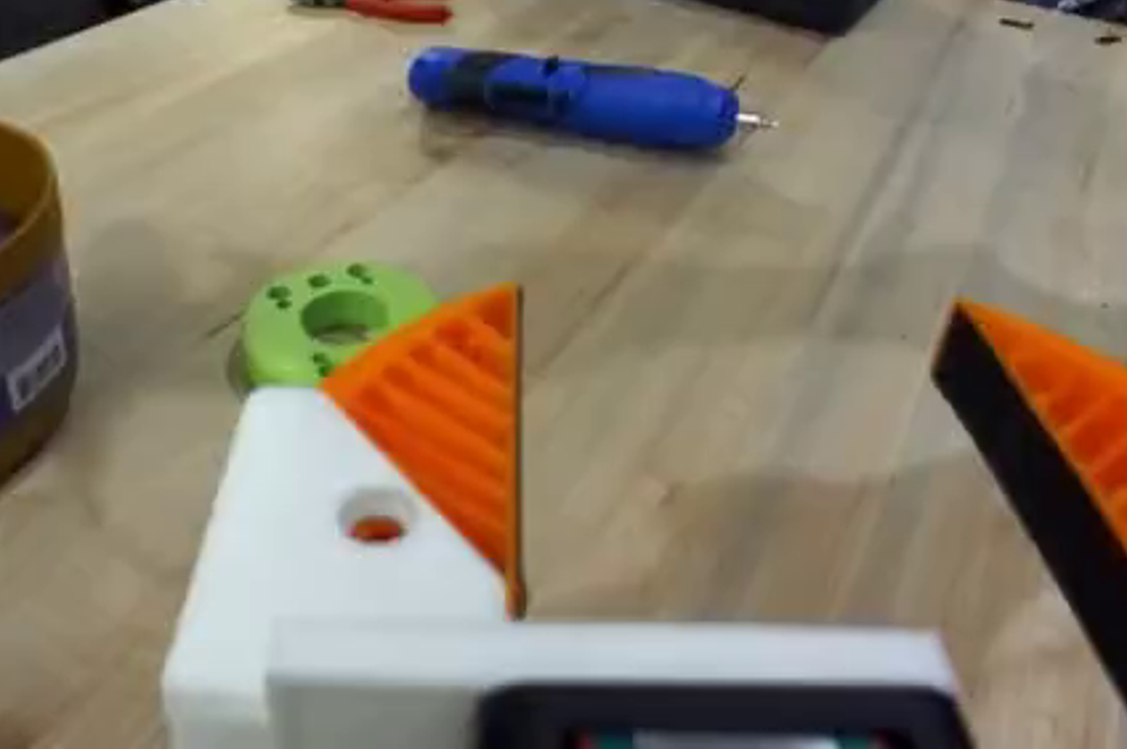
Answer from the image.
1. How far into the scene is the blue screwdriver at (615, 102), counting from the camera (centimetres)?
58.0 cm.
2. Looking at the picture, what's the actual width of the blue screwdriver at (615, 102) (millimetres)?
43 mm.
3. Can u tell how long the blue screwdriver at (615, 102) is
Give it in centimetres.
24.0 cm.
